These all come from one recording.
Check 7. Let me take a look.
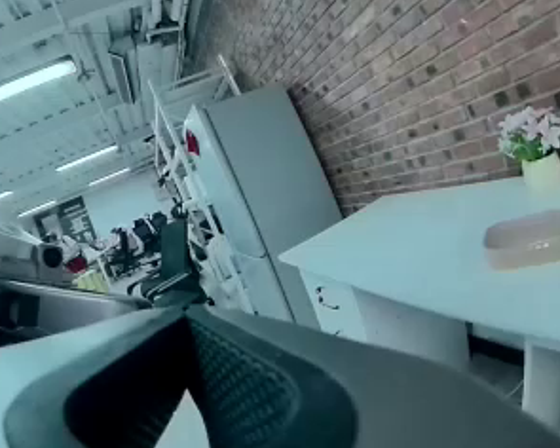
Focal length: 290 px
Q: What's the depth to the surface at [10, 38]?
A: 1.22 metres from the camera.
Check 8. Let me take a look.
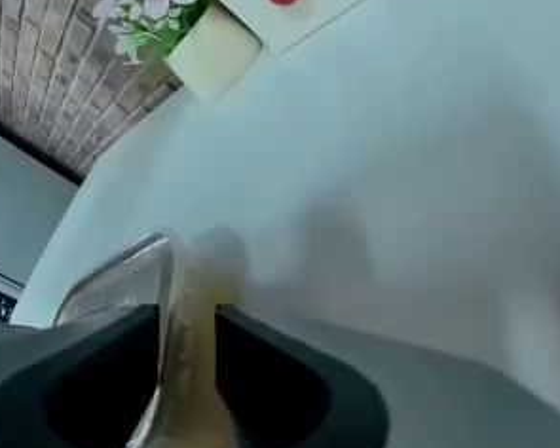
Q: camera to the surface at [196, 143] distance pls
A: Estimated at 0.29 metres.
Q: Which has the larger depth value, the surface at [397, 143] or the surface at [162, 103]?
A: The more distant is the surface at [162, 103].
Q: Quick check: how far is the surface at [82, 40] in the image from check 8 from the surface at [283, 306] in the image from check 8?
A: Approximately 0.62 metres.
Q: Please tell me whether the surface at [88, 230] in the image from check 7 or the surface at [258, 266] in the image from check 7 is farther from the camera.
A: The surface at [88, 230] in the image from check 7, by depth.
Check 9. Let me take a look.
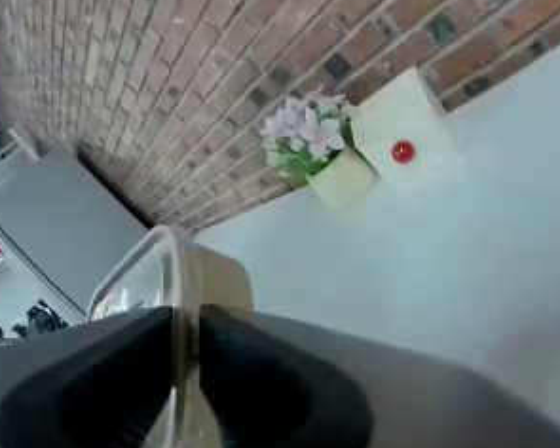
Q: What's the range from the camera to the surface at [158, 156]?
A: About 0.92 metres from the camera.
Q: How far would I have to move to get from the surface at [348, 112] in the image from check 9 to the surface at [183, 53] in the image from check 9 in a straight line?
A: Estimated: 0.41 metres.
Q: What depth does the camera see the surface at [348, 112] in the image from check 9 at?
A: The camera is 0.45 metres from the surface at [348, 112] in the image from check 9.
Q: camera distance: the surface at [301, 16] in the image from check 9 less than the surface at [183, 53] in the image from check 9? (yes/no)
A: Yes.
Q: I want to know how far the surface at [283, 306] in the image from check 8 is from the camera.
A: About 0.14 metres.
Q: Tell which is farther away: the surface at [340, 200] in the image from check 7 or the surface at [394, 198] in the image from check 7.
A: The surface at [340, 200] in the image from check 7 is the farther one.
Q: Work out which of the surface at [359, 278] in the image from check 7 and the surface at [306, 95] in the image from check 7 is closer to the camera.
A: The surface at [359, 278] in the image from check 7.
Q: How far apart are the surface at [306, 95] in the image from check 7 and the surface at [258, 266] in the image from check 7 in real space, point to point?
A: ~0.97 metres
